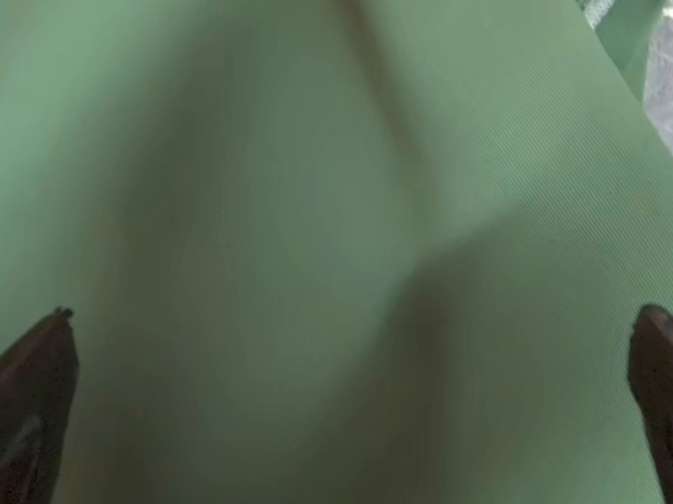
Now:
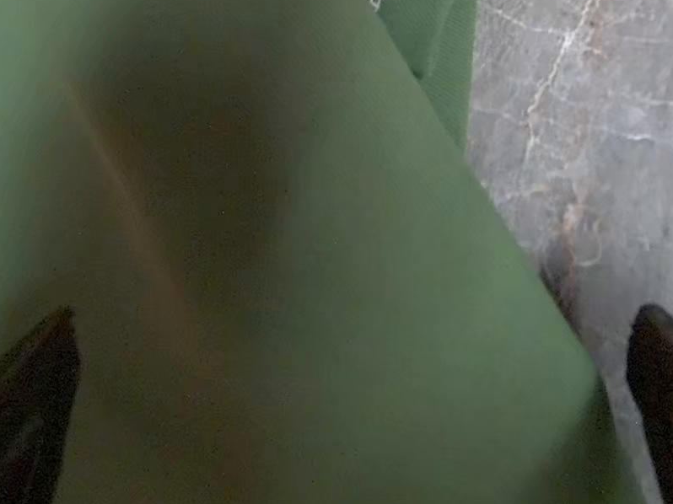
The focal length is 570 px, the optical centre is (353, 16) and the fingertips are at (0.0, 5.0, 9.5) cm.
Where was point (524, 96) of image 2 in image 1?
out of view
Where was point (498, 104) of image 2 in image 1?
[662, 120]
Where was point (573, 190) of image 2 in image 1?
out of view
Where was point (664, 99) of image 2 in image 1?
out of view
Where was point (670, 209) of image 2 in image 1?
out of view
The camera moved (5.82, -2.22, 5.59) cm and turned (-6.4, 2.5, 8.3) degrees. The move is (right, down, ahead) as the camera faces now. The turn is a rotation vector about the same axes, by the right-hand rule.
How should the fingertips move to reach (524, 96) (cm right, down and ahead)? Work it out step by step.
Match in image 1: out of view, so can't triangulate
Estimated depth ≈ 12.7 cm
Right of the camera = (x - centre x) · depth / focal length = (524 - 353) · 12.7 / 570 = 3.8 cm
Down from the camera = (y - centre y) · depth / focal length = (96 - 16) · 12.7 / 570 = 1.8 cm
From the fingertips = (right, down, depth) - fingertips = (3.8, 1.8, 12.7) - (0.0, 5.0, 9.5) = (3.8, -3.2, 3.2) cm
Between the fingers? no
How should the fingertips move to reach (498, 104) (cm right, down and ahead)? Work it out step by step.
Match in image 1: (662, 120)
Lens distortion: small
Corrected for the turn = (662, 120) rotated by (6.4, -2.5, -8.3) degrees = (635, 12)
Parallax in x = 635 - 498 = 137 px
Pixels from centre = 635 - 353 = 282 px
Depth = (focal length · move right - pixels from centre · move ahead) / parallax = (570 · 5.82 - 282 · 5.59) / 137 = (3317.4 - 1576.38) / 137 = 1741.02 / 137 = 12.7 cm
Right of the camera ≈ 3.2 cm
Down from the camera ≈ 1.8 cm
From the fingertips = (right, down, depth) - fingertips = (3.2, 1.8, 12.7) - (0.0, 5.0, 9.5) = (3.2, -3.2, 3.2) cm
Between the fingers? no
